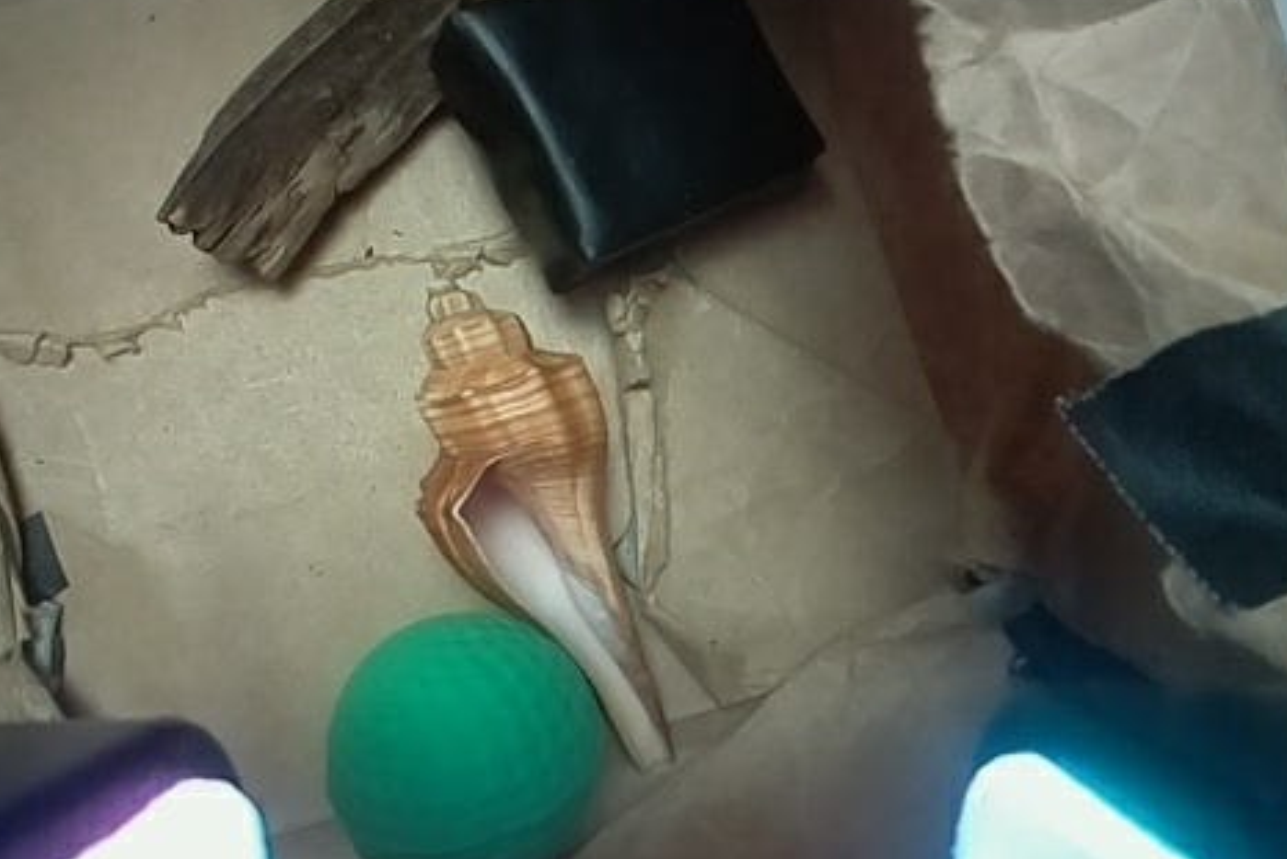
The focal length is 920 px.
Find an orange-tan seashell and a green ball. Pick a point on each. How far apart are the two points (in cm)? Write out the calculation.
Orange-tan seashell: at (512, 506), depth ≈ 13.5 cm
Green ball: at (468, 733), depth ≈ 12.3 cm
Offset across the image ≈ 3.0 cm
Depth offset = 13.5 - 12.3 = 1.2 cm
Total distance = √(offset across the image² + depth offset²) = √(3.0² + 1.2²) = 3.2 cm
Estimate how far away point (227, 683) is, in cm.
15.0
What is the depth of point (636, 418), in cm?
15.5
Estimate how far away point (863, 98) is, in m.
0.15
